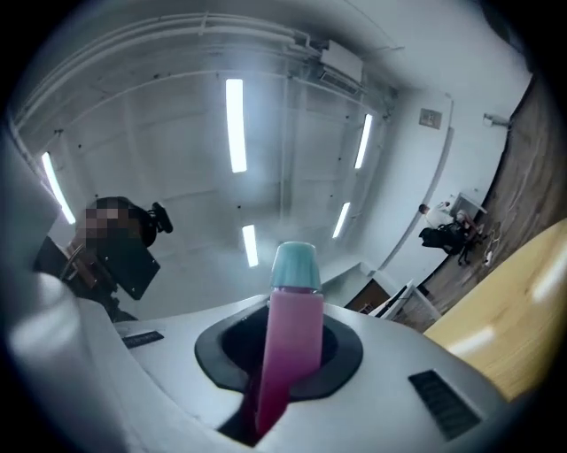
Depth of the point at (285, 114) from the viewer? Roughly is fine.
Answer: approximately 2.6 m
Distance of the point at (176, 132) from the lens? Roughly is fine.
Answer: approximately 2.0 m
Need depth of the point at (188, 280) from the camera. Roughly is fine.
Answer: approximately 4.2 m
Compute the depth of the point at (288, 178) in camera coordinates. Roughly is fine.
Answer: approximately 3.6 m
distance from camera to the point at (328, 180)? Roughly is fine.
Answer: approximately 4.2 m
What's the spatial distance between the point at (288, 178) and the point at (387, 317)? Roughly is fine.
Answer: approximately 3.6 m
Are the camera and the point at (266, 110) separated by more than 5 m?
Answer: nope
